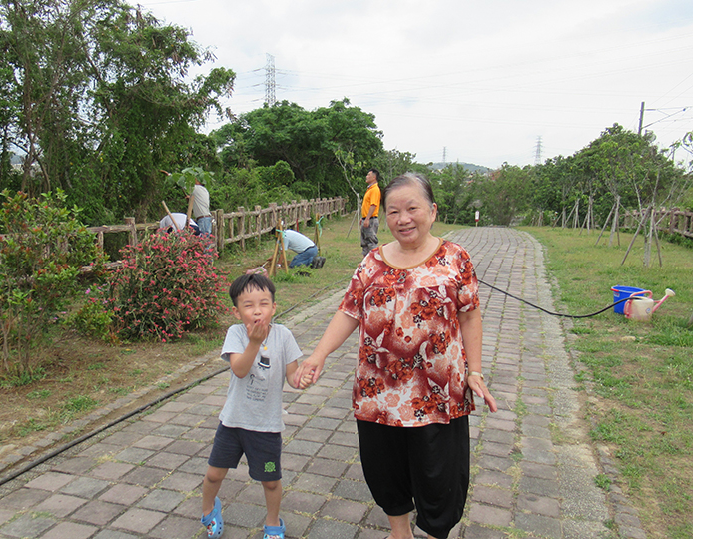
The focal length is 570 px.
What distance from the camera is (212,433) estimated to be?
12.3 feet

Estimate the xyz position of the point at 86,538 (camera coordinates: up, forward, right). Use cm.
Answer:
(-125, 258, -126)

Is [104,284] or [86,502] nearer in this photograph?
[86,502]

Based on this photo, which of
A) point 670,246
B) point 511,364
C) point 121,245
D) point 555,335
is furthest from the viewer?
point 670,246

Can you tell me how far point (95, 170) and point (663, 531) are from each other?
28.7 feet

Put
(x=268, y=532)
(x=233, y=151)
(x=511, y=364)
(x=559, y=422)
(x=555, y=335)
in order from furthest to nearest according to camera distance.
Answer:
1. (x=233, y=151)
2. (x=555, y=335)
3. (x=511, y=364)
4. (x=559, y=422)
5. (x=268, y=532)

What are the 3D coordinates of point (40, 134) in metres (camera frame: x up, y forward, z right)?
(1.88, 7.72, -4.44)

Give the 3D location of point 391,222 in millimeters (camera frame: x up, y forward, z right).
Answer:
(192, 2311, 131)

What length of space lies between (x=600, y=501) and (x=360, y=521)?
1.27 m

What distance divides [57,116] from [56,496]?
653cm

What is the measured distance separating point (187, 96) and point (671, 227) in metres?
18.2

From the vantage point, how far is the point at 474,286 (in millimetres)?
2321

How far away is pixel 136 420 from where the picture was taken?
155 inches

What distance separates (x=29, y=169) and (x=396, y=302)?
24.6ft

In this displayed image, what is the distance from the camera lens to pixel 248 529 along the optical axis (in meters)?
2.67

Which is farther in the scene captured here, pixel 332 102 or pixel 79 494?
pixel 332 102

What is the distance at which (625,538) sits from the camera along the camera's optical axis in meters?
2.69

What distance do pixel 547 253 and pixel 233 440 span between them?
46.9ft

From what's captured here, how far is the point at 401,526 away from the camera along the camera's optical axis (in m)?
2.48

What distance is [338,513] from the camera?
9.28ft

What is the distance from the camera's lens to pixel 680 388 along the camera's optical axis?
468cm

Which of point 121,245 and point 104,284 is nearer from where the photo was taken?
point 104,284

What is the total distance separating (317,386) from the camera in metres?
4.72
